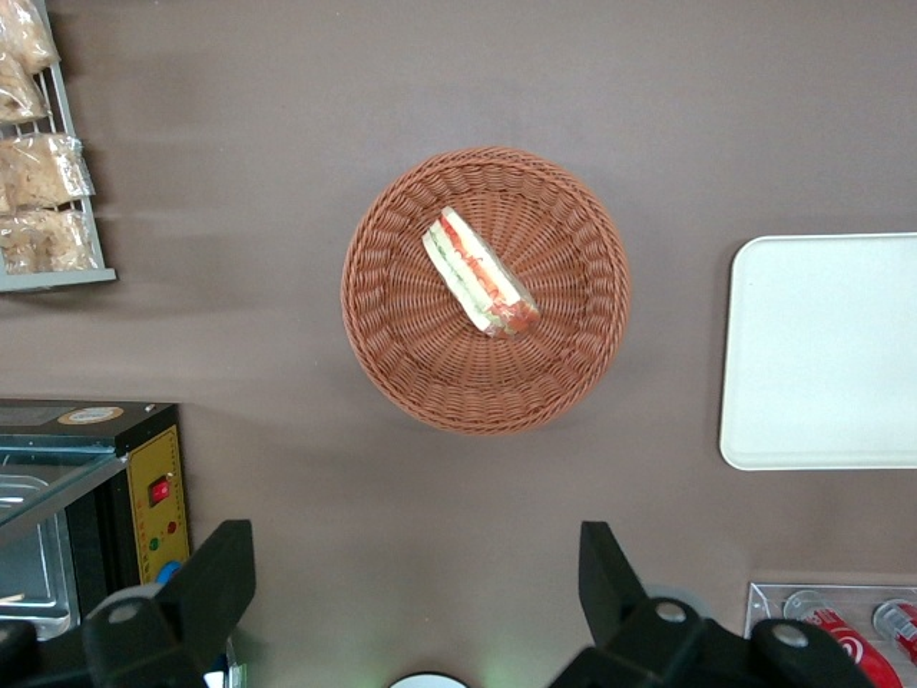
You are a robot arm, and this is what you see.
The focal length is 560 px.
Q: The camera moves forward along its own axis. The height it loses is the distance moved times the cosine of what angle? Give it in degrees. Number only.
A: 11
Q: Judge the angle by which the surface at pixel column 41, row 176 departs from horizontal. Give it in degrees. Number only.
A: 10
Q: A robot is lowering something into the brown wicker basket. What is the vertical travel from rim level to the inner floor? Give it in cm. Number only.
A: 4.8
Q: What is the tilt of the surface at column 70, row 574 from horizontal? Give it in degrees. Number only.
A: 4
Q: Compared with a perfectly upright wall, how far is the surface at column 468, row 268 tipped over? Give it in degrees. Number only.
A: 46
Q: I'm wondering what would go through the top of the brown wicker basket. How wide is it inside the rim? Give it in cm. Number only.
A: 27.4
